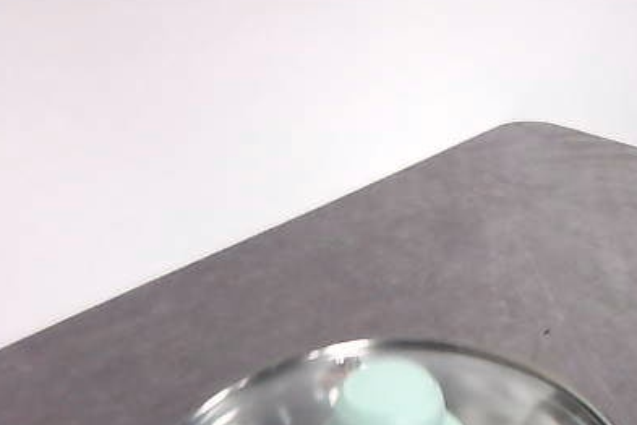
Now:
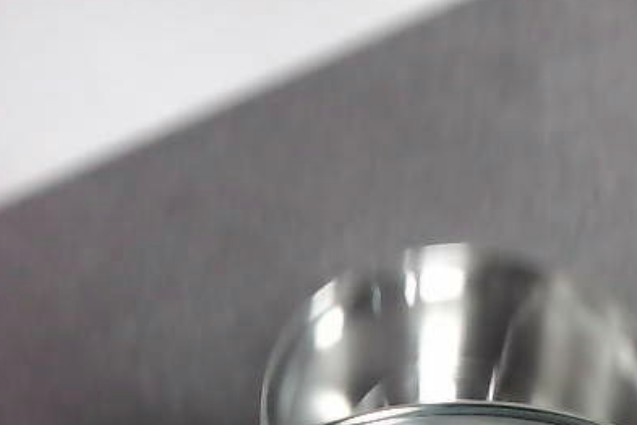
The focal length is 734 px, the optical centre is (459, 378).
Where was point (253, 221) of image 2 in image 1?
[190, 382]
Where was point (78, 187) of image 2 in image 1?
[7, 364]
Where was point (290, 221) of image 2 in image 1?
[230, 378]
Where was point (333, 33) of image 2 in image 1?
[278, 206]
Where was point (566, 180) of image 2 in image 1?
[515, 318]
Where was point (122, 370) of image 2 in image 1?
out of view
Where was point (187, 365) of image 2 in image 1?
out of view
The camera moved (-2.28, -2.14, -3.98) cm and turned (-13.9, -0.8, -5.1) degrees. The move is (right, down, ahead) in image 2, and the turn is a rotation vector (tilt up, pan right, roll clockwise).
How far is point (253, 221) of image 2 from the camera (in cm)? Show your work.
Same point in image 1: (190, 382)
Lens distortion: small
Without the rotation = (190, 382) rotated by (13.9, 0.8, 5.1) degrees = (202, 177)
Disparity in x = 202 − 253 = -51 px
Pixels from centre = 202 − 459 = -257 px
Depth = (focal length × move right − pixels from centre × move ahead) / disparity = (734 × (-2.28) − (-257) × (-3.98)) / (-51) = (-1673.52 − 1022.86) / (-51) = -2696.38 / (-51) = 52.9 cm
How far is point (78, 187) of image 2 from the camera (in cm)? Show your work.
Same point in image 1: (7, 364)
Lens distortion: small
Without the rotation = (7, 364) rotated by (13.9, 0.8, 5.1) degrees = (14, 141)
Disparity in x = 14 − 78 = -64 px
Pixels from centre = 14 − 459 = -445 px
Depth = (focal length × move right − pixels from centre × move ahead) / disparity = (734 × (-2.28) − (-445) × (-3.98)) / (-64) = (-1673.52 − 1771.1) / (-64) = -3444.62 / (-64) = 53.8 cm
